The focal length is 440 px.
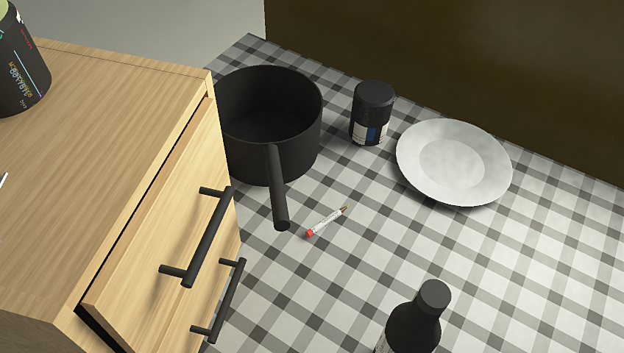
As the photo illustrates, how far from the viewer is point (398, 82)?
1.03 m

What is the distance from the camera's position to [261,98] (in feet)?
2.86

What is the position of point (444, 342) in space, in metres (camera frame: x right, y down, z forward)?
(0.189, 0.236, 0.627)

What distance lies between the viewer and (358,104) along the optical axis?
0.79 metres

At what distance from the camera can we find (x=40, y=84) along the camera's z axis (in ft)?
1.35

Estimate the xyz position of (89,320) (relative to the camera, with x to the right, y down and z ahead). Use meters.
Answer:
(-0.181, 0.117, 0.358)

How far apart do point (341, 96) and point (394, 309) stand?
0.54 meters

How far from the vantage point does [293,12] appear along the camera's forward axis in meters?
1.06

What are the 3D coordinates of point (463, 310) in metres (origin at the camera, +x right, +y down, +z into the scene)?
(0.226, 0.200, 0.657)

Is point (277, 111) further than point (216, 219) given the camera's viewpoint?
Yes

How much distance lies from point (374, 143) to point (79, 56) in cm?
53.2

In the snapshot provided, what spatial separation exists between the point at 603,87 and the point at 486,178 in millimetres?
263

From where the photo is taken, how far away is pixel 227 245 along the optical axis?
621 millimetres

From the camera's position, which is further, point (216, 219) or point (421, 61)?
point (421, 61)

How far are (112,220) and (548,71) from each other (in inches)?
31.62

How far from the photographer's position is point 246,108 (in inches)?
34.63

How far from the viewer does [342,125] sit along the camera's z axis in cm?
88.8

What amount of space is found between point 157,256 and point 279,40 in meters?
0.87

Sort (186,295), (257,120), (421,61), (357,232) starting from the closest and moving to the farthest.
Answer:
(186,295) < (357,232) < (257,120) < (421,61)

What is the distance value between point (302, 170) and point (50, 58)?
0.43m

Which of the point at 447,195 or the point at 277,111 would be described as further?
the point at 277,111

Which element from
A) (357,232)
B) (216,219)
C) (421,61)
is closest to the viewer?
(216,219)

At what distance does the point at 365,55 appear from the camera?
1.03m
